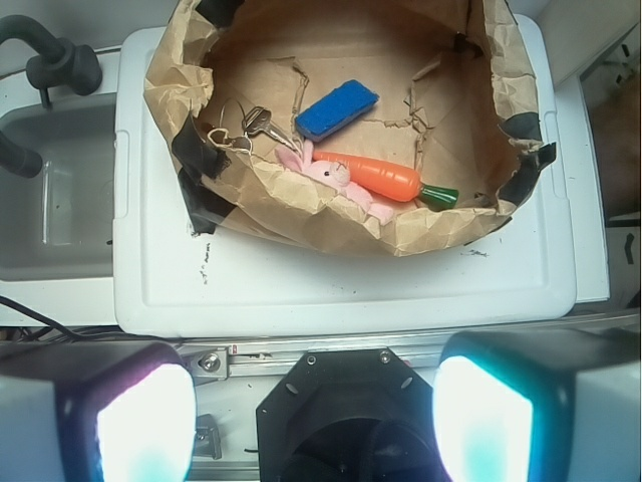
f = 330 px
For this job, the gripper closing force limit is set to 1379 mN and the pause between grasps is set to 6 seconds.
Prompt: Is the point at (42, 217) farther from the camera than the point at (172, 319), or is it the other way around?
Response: the point at (42, 217)

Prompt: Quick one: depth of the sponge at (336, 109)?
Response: approx. 28.1 cm

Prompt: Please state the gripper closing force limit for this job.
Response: The gripper closing force limit is 1379 mN.

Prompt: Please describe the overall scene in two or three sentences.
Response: The camera looks down at an open brown paper bag resting on a white plastic surface, with a few small items inside it. A grey sink with a dark faucet is at the left. Two brightly lit gripper fingers are visible along the lower edge of the view.

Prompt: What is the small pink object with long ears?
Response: A plush toy rabbit.

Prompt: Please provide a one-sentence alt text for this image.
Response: A brown paper bag patched with black tape holds several small items on a white plastic lid beside a grey sink.

